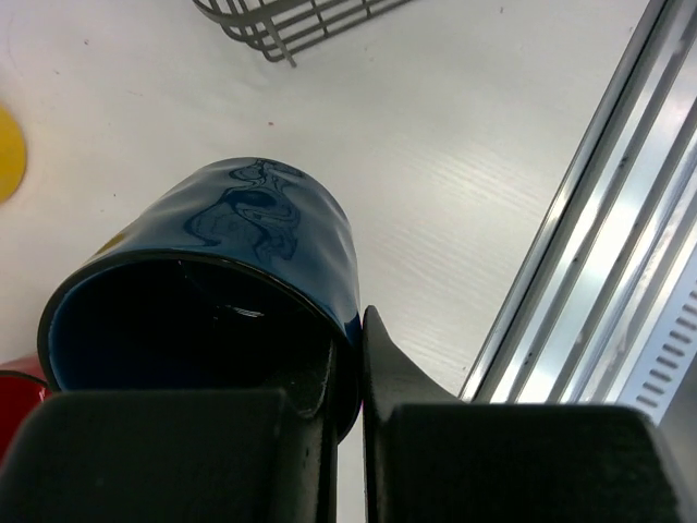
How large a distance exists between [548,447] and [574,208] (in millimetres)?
320

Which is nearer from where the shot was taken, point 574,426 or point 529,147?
point 574,426

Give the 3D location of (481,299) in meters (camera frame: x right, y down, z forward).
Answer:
(0.093, 0.026, 0.313)

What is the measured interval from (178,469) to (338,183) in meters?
0.281

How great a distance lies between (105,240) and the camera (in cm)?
30.3

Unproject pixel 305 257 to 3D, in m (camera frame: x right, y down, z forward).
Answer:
(-0.013, -0.002, 0.112)

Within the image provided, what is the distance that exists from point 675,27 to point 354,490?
0.372 meters

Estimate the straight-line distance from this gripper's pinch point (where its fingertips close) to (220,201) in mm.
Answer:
59

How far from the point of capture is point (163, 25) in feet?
0.952

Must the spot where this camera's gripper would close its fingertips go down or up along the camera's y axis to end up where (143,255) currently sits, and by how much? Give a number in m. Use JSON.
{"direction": "up", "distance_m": 0.020}

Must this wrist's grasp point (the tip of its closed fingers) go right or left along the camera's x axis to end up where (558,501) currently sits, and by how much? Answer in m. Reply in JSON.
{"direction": "right", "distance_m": 0.016}

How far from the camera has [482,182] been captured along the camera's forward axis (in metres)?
0.305

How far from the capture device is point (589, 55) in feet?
0.980

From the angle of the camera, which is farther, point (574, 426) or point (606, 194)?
point (606, 194)

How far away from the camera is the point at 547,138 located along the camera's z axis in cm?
30.3

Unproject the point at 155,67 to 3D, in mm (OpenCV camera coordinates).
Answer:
(-138, -136, 292)

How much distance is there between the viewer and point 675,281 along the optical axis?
314 mm

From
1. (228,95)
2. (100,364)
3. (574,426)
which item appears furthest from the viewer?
(228,95)

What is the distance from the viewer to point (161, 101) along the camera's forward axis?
0.295m

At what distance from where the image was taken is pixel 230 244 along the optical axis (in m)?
0.100

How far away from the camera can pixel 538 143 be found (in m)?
0.303

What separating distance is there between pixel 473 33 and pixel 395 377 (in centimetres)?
28.8

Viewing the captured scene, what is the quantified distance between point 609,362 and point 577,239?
97 millimetres

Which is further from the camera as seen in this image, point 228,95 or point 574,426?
point 228,95

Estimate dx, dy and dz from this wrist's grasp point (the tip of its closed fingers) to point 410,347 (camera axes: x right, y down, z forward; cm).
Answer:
(4.2, 4.3, 16.6)

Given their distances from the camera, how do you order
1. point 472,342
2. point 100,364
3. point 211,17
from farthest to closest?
point 472,342 > point 211,17 > point 100,364

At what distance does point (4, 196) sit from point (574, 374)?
0.429 m
